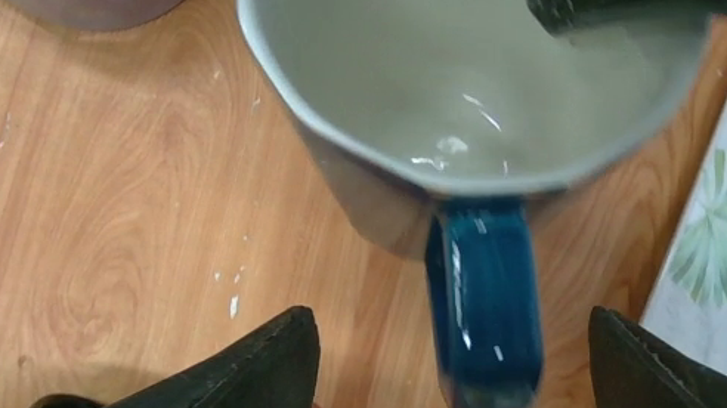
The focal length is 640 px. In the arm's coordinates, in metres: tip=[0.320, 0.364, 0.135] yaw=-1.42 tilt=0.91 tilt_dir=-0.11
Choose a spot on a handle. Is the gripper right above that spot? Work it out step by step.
Handle: at (483, 314)
Spot straight below the gripper: (432, 328)
Error right in the image ≈ -0.004 m
Error up in the image ≈ 0.008 m
Image right, in the arm's axes = (cos(yaw), sin(yaw)) = (cos(-1.42), sin(-1.42)) = (0.150, -0.989)
Image up, in the arm's axes = (-sin(yaw), cos(yaw)) = (0.989, 0.150)
Move = error right × image right + error up × image up = -0.004 × (0.150, -0.989) + 0.008 × (0.989, 0.150) = (0.007, 0.005) m
New position = tip + move = (0.320, 0.364) + (0.007, 0.005) = (0.327, 0.369) m
Length of the move = √(0.007² + 0.005²) = 0.009 m
Lined up (within 0.02 m)? 0.009 < 0.02, so yes
